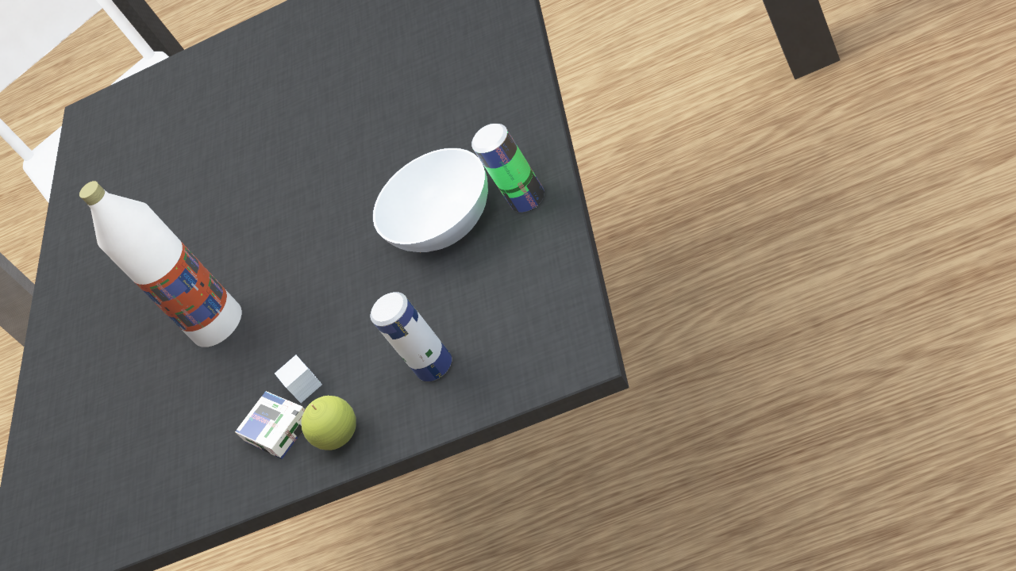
Work out how far the cube at 298,378 is from the camera's viewpoint. -> 1.9 m
What depth does the camera see the surface at 789,166 at? -> 2.9 m
From where this photo was taken, how far away is the can at 411,336? -> 1.8 m
Where along the depth axis is the bowl at 432,201, counting from the camera? -> 2.1 m
Depth reading at the surface at 509,157? -> 1.9 m
How much distance separates the camera from the surface at 407,51? -> 2.4 m
what is distance of the surface at 473,224 to the camera -> 2.0 m
What's the camera depth reading for the surface at 319,244? -> 2.1 m
